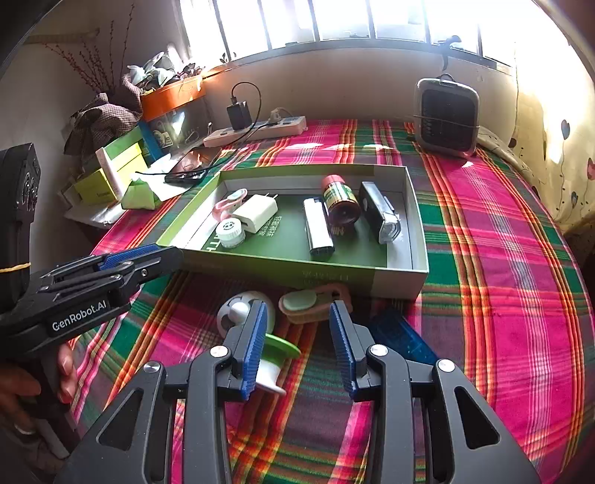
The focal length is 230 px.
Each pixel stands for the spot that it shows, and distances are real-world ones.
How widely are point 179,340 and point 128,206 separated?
0.309 m

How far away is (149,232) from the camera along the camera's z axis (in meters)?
0.290

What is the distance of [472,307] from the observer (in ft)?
0.448

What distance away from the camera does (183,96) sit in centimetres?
48.4

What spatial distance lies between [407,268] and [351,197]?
3.16 inches

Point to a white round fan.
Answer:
[240,313]

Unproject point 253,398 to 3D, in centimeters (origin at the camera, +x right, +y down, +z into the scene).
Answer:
(-2.8, 9.8, 12.6)

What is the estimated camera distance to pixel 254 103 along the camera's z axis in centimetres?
56.9

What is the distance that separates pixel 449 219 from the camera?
0.206 meters

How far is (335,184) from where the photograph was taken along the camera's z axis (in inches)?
8.58

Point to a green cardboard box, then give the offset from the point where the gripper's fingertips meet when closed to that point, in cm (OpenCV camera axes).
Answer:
(305, 274), offset (0.6, -1.9, 3.3)

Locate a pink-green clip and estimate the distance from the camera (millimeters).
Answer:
(316,302), 149 millimeters

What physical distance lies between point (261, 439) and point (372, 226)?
19.5 centimetres

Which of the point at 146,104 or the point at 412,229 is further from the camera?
the point at 146,104

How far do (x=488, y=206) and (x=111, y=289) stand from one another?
363 millimetres

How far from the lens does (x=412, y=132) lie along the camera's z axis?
1.296 feet

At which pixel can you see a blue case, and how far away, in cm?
(402, 337), 12.8 cm

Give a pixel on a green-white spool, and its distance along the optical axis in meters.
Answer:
(277, 360), 0.125 meters

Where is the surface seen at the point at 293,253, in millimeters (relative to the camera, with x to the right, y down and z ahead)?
(-2, 4, 207)

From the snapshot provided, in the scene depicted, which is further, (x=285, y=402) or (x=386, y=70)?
(x=386, y=70)

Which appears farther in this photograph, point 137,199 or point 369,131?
point 369,131

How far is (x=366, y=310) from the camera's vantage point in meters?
0.158
